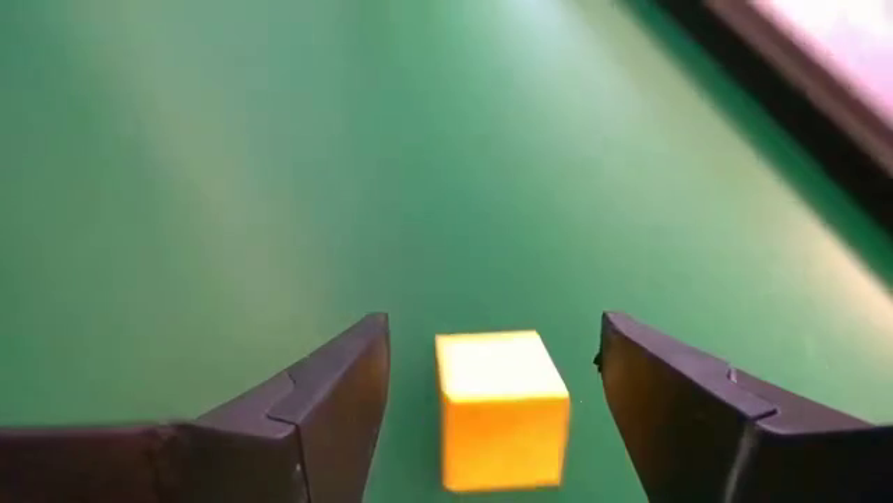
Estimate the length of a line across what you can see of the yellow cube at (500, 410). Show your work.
True size ≈ 3.0 cm
Opposite edges: (441, 413), (568, 408)
Apparent size = √((568 − 441)² + (413 − 408)²) = 127 px
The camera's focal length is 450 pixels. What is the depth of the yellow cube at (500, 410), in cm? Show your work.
Distance from the camera = focal length × true size / apparent size = 450 × 3.0 / 127 = 10.6 cm
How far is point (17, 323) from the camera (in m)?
0.123
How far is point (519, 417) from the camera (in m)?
0.105
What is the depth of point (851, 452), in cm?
4.4
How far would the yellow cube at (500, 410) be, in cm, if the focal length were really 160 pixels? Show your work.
Distance from the camera = focal length × true size / apparent size = 160 × 3.0 / 127 = 3.8 cm
